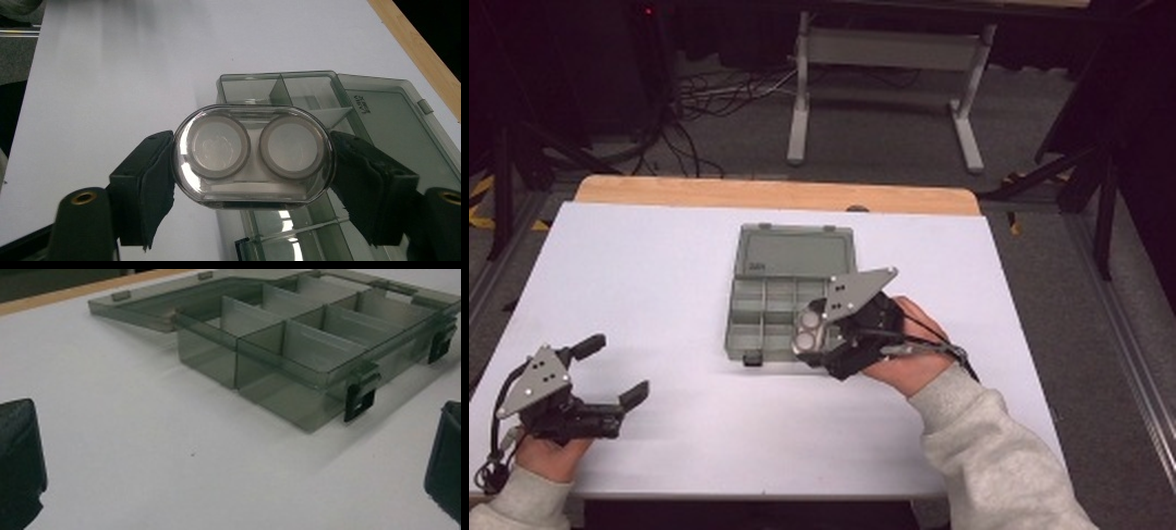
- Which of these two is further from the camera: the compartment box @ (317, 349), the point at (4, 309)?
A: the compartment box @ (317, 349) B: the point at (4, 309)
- B: the point at (4, 309)
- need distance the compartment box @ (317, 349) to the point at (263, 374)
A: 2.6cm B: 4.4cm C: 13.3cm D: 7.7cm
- B: 4.4cm
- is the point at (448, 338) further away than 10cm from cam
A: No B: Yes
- B: Yes
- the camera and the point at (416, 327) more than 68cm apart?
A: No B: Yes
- A: No
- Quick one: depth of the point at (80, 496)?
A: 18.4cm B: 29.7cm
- A: 18.4cm
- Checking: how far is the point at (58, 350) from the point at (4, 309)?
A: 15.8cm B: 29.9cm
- A: 15.8cm
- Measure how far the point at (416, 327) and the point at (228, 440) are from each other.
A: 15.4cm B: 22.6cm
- A: 15.4cm
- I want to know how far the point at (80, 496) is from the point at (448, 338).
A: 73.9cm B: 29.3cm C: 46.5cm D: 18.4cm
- B: 29.3cm
